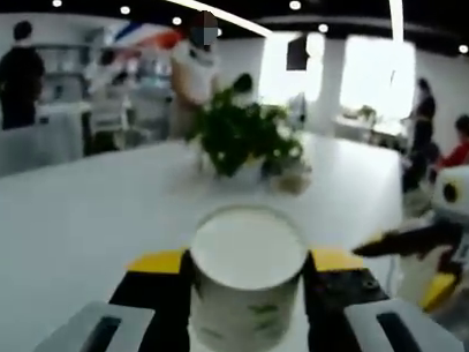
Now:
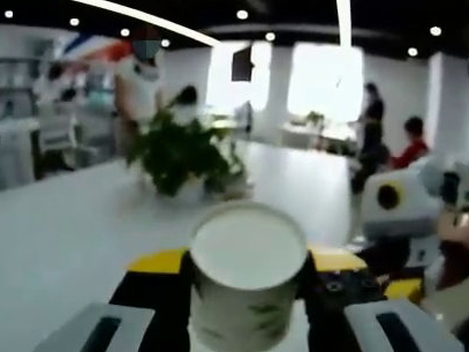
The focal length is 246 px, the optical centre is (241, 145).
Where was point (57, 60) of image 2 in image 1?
[108, 47]
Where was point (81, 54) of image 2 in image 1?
[132, 41]
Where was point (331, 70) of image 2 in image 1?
[383, 65]
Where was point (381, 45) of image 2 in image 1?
[433, 41]
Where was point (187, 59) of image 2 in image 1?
[240, 48]
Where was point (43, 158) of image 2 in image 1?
[93, 140]
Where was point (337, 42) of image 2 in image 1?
[389, 36]
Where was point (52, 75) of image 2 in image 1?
[103, 61]
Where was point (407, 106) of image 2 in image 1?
[457, 105]
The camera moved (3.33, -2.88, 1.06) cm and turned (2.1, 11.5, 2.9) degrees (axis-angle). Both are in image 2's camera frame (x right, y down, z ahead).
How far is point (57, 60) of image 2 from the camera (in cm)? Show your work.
In image 1: (108, 47)
Lens distortion: too large to triangulate
Depth ≈ 367.0 cm
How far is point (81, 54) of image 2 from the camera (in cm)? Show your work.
In image 1: (132, 41)
Lens distortion: too large to triangulate
Depth ≈ 416.6 cm
